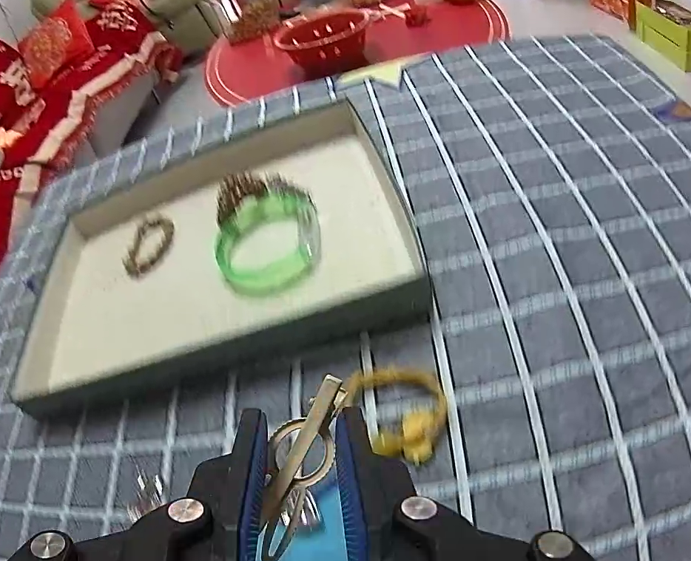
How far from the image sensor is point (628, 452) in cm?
17.0

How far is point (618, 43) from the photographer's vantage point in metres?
0.39

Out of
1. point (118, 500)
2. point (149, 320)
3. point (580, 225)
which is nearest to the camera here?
point (118, 500)

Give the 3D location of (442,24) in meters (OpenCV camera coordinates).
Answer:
(0.205, -0.516, 0.803)

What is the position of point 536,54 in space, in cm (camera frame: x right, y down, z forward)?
(20.5, -23.8, 40.8)

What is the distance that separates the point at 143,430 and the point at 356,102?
0.35 m

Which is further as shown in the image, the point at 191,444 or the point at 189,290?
the point at 189,290

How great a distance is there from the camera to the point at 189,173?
38.0 centimetres

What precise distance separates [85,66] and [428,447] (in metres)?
1.96

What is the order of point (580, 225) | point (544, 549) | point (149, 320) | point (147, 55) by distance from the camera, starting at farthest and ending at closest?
point (147, 55) > point (149, 320) > point (580, 225) > point (544, 549)

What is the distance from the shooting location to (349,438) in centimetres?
10.3

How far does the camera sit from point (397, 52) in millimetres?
750

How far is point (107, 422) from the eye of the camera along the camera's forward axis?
0.834 ft

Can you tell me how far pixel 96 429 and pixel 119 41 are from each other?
206.0cm

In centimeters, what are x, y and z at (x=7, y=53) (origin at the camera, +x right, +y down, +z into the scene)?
(-164.3, -119.3, 160.1)

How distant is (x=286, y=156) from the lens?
382mm

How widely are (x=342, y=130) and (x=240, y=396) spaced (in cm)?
24.1

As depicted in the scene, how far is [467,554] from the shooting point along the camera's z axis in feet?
0.21

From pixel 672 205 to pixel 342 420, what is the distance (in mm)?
274

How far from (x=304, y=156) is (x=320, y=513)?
283mm

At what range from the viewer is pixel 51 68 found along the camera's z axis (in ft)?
5.40

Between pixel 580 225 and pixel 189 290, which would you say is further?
pixel 189 290

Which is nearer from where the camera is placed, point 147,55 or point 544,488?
point 544,488
